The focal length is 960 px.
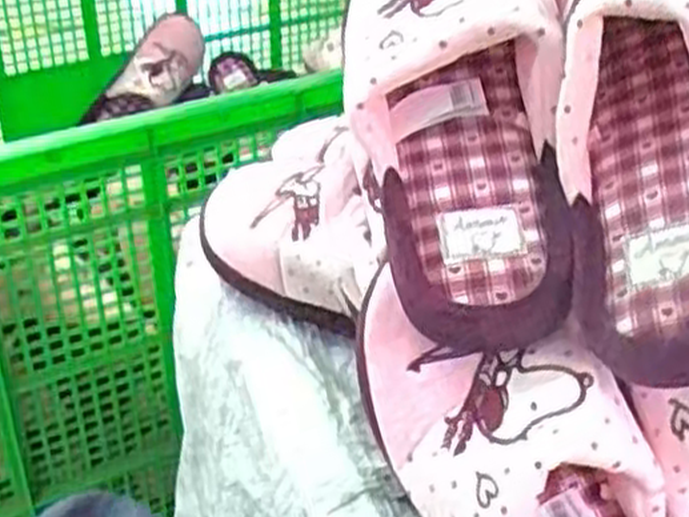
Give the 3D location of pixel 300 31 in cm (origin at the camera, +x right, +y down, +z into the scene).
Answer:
(-7.4, -38.2, 160.8)

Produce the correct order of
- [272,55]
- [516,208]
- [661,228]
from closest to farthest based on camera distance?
[661,228], [516,208], [272,55]

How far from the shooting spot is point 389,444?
0.402 m

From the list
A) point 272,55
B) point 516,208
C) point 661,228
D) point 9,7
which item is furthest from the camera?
point 272,55

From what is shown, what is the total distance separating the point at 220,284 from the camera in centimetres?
61.7

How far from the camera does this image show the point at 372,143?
0.412 meters

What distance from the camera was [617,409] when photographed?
1.213 ft

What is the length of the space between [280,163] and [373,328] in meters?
0.243

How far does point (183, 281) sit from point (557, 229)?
325 mm

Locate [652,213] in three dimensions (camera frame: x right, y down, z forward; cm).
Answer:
(12.0, -1.7, 37.2)

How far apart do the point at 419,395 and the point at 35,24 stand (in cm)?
115.9

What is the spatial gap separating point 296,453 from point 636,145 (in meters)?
0.232

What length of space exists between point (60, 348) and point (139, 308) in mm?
77

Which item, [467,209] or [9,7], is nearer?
[467,209]

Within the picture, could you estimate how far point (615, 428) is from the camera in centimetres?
36.4

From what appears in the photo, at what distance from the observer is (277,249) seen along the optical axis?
571mm

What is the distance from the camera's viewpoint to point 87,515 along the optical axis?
28.7 centimetres

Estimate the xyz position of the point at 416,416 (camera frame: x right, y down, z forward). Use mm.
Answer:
(30, 65, 399)

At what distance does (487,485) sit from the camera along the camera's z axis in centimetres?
36.5

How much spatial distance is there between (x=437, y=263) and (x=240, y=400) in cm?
21.7

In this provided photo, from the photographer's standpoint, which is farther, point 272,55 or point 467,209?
point 272,55

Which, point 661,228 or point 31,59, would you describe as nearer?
point 661,228

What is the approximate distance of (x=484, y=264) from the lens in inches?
15.31
